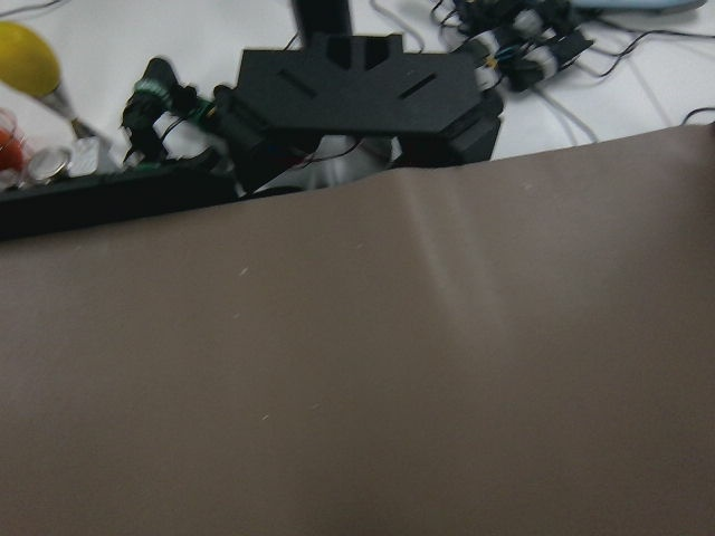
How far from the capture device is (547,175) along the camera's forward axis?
483 mm

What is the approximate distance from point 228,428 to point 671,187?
1.433ft

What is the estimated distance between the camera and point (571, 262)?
0.443m

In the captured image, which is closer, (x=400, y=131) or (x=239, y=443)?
(x=239, y=443)

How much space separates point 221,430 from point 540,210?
329 mm

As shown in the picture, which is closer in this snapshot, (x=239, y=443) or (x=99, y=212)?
(x=239, y=443)

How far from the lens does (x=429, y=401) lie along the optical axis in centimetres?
40.1

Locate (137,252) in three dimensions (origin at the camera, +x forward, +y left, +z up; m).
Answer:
(0.480, 0.203, 0.017)

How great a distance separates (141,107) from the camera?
567mm

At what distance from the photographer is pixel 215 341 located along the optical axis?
436mm

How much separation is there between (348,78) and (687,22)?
0.509 metres

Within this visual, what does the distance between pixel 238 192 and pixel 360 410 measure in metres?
0.255

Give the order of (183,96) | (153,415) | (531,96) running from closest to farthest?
(153,415) → (183,96) → (531,96)

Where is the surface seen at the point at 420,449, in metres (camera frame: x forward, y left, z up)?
(0.386, -0.046, -0.132)

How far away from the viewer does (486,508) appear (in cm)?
36.6

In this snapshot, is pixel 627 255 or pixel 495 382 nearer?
pixel 495 382

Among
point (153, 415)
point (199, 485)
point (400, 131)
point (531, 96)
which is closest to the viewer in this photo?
point (199, 485)

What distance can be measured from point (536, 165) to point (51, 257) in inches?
18.19

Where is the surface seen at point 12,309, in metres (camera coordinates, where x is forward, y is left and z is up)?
(0.462, 0.308, -0.035)

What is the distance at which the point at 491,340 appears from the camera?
1.373ft

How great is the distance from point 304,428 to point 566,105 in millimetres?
511

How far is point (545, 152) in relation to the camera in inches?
19.49

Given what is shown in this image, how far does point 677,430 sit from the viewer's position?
37.9 centimetres
